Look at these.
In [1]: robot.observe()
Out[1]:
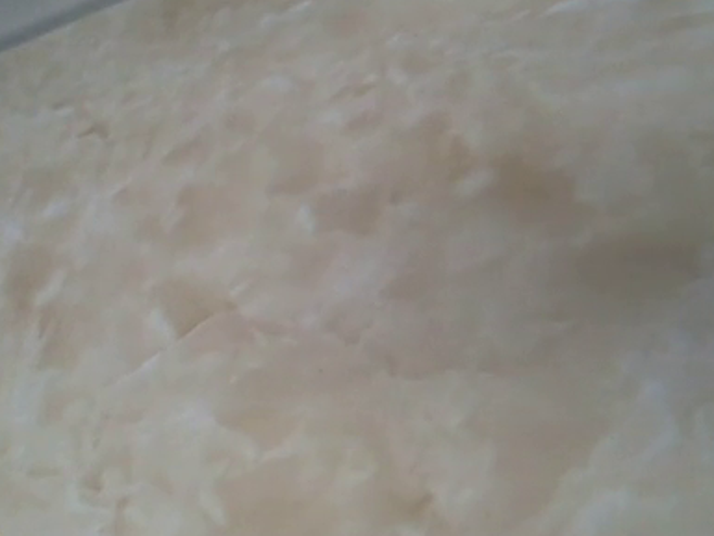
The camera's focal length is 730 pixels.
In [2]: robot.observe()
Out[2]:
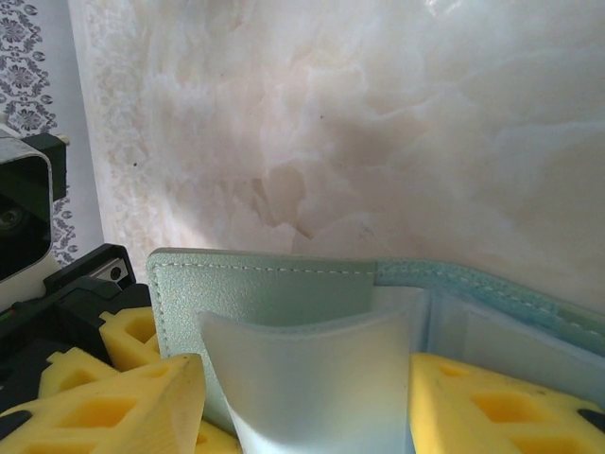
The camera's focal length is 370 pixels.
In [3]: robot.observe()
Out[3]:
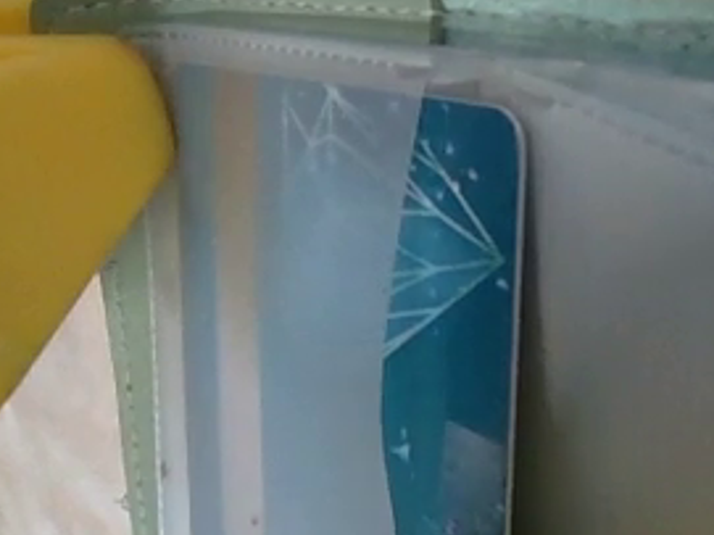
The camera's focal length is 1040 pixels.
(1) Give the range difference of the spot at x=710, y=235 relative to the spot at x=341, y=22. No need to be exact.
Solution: about -3 centimeters
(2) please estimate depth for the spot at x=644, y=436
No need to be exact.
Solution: about 8 centimeters
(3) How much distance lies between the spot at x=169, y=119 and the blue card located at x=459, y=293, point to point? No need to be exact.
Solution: about 5 centimeters
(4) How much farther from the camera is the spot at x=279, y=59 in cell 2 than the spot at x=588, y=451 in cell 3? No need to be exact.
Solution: 5 centimeters
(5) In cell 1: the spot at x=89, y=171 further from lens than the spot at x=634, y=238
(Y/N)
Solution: Y
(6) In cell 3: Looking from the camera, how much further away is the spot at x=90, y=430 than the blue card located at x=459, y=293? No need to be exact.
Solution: about 9 centimeters
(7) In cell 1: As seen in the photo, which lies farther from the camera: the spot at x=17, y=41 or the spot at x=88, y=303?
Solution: the spot at x=17, y=41
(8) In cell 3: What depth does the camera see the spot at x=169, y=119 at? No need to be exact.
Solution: about 13 centimeters
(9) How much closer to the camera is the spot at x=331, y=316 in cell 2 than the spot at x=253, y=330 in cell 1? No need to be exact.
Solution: 23 centimeters
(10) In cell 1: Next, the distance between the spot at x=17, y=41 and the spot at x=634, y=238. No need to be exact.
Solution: about 48 centimeters
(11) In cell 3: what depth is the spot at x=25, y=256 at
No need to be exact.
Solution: about 11 centimeters
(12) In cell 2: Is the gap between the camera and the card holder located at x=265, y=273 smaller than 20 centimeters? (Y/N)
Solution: Y
